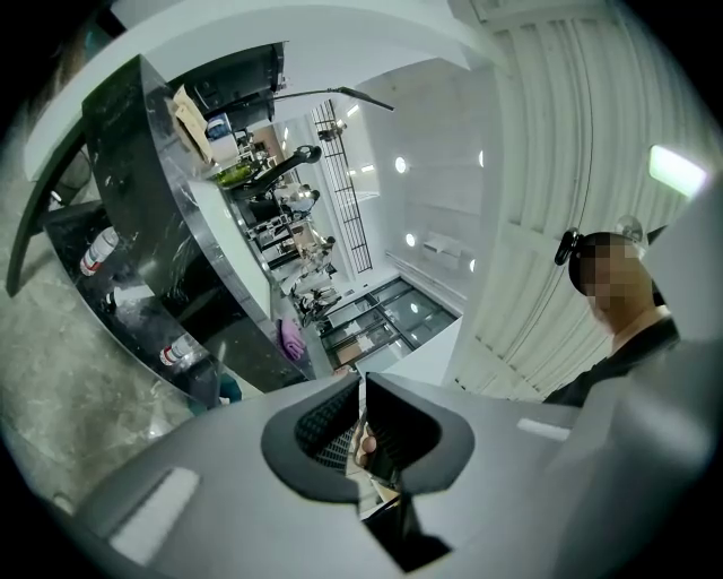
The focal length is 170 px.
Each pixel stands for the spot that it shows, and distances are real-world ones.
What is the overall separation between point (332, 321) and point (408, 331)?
279.7 centimetres

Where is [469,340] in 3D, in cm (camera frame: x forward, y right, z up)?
(244.0, 178.5, -82.5)

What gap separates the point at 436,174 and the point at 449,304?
13.584ft

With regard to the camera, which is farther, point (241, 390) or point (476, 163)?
point (476, 163)

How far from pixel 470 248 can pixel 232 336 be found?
223.11 inches

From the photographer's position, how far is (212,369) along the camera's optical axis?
635 millimetres

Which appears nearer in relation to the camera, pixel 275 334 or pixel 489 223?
pixel 275 334

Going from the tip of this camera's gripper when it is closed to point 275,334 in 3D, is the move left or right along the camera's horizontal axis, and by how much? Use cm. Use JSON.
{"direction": "left", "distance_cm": 24.2}

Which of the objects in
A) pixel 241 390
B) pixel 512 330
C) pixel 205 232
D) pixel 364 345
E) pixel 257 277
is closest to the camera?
pixel 205 232

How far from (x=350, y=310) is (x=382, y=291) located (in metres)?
1.575

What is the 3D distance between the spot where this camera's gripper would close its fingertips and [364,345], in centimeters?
561.5

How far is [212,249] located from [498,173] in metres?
1.877

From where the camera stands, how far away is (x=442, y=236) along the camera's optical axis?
5285mm

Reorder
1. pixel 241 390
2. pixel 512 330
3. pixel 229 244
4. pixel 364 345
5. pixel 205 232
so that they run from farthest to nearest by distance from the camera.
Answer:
1. pixel 364 345
2. pixel 512 330
3. pixel 241 390
4. pixel 229 244
5. pixel 205 232

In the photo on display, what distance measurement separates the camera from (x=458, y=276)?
5.312 m

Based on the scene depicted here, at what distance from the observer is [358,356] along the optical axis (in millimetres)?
5179

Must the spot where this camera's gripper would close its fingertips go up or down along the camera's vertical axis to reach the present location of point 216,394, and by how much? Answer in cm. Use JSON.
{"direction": "down", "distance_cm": 42.1}

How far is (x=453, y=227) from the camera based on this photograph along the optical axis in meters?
4.744

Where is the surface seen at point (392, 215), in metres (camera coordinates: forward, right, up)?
(6.398, 1.307, 2.984)

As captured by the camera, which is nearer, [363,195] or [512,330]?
[512,330]

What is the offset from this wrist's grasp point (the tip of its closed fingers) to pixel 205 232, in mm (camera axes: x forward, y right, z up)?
(147, -311, 167)

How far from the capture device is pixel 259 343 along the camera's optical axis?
1.199 ft

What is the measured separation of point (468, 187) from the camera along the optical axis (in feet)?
11.989

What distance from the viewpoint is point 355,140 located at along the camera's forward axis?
4714 mm

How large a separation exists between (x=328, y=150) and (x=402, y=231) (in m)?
4.142

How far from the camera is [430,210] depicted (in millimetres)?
5154

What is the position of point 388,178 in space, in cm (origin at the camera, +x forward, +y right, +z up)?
(550.4, 102.9, 408.2)
